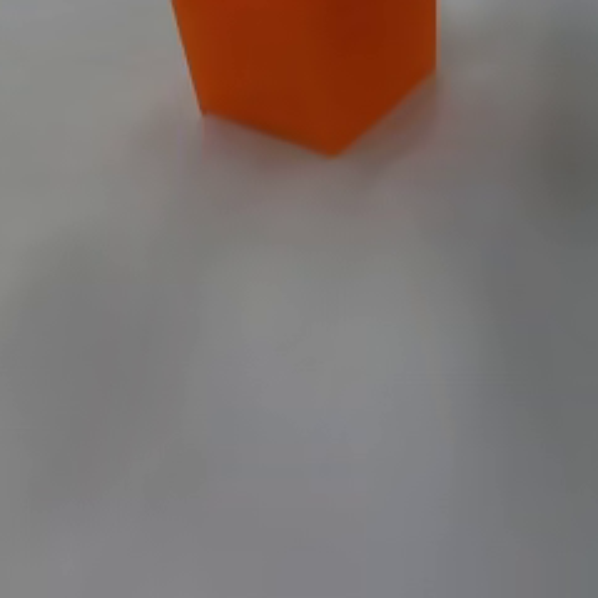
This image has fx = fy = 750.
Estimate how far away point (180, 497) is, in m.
0.112
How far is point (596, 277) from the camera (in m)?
0.129
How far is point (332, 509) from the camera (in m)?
0.107
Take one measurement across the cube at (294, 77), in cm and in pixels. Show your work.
True size ≈ 5.3 cm
Edges: (193, 77), (427, 77)
Size in the image = 427 - 193 = 234 px
